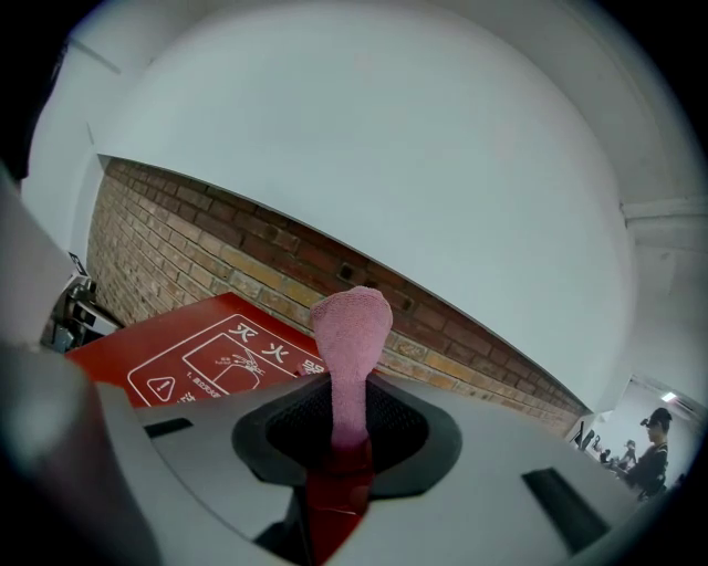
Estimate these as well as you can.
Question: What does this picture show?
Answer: A fisheye view from a gripper shows a pink, cloth-like item held up in front of a red box with white Chinese lettering, with a brick and white wall behind and people in the background at the right.

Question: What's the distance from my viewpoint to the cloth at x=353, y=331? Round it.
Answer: Approx. 10 cm

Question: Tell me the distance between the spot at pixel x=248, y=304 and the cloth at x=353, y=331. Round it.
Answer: Approx. 16 cm

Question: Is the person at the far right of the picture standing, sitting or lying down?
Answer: Apparently standing upright

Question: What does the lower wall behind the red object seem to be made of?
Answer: It seems to be made of bricks.

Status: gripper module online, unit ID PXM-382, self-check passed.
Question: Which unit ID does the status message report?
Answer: PXM-382

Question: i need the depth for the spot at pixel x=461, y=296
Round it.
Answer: Approx. 32 cm

